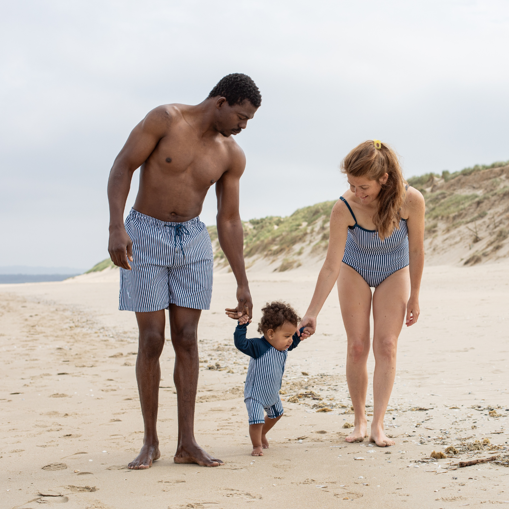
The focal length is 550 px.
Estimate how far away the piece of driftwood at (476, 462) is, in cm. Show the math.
Opposite edges: (458, 464), (497, 458)
Actual size ≈ 18.9 cm
Apparent size = sqrt((497 - 458)^2 + (464 - 458)^2) = 39 px
Distance from the camera = focal length * actual size / apparent size = 550 * 18.9 / 39 = 266.5 cm
